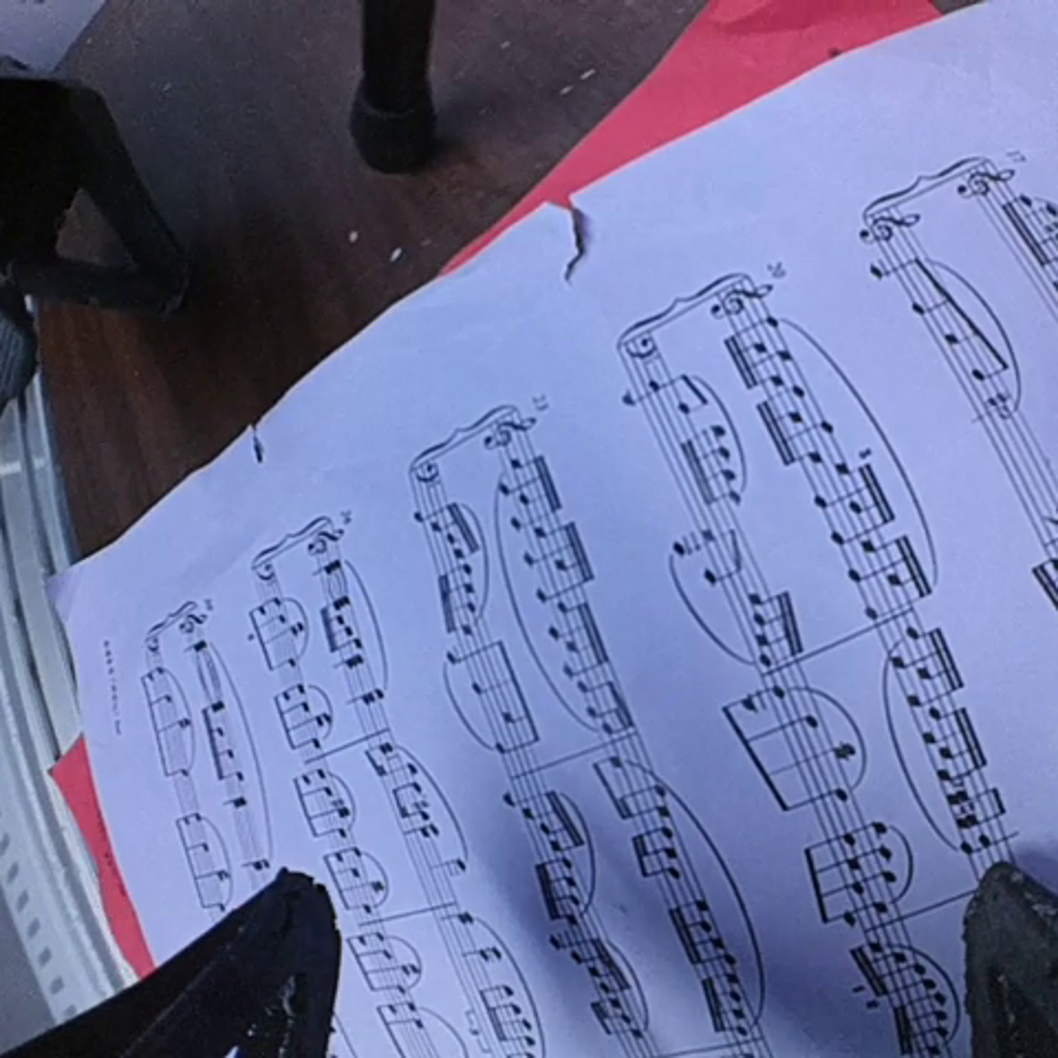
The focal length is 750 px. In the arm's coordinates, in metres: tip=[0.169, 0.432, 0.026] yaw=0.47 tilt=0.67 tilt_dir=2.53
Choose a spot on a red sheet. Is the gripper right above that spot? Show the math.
Red sheet: pixel (746, 45)
Spot straight below the gripper: (682, 892)
Gap right in the image ≈ 0.020 m
Gap up in the image ≈ 0.147 m
Image right, in the arm's axes = (cos(yaw), sin(yaw)) = (cos(0.47), sin(0.47)) = (0.892, 0.453)
Image up, in the arm's axes = (-sin(yaw), cos(yaw)) = (-0.453, 0.892)
Move = gap right × image right + gap up × image up = 0.020 × (0.892, 0.453) + 0.147 × (-0.453, 0.892) = (-0.049, 0.140) m
Goal = tip + move = (0.169, 0.432) + (-0.049, 0.140) = (0.120, 0.572) m
Distance to move = √((-0.049)² + 0.140²) = 0.148 m
Lined up (within 0.02 m)? 0.148 ≥ 0.02, so no
